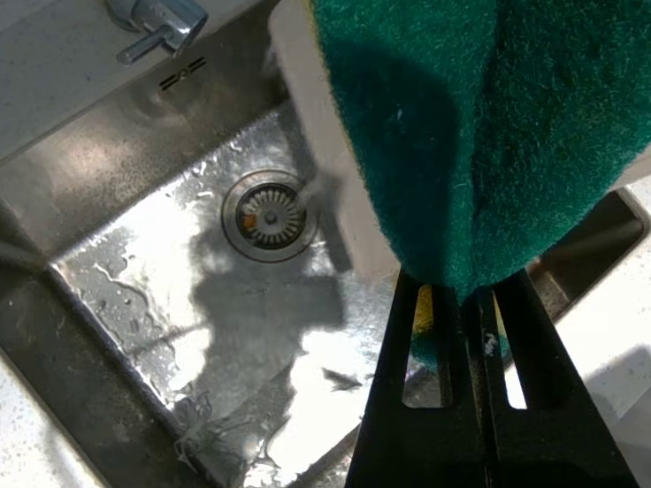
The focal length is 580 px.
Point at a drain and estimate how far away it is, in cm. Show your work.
Pixel: (267, 217)
Edge pixels: (247, 174), (283, 261)
Apparent size = √((283 - 247)² + (261 - 174)²) = 94 px
Actual size ≈ 12.0 cm
Depth = focal length × actual size / apparent size = 580 × 12.0 / 94 = 74.0 cm
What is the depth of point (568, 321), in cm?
50.8
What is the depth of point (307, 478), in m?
0.663
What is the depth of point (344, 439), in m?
0.679
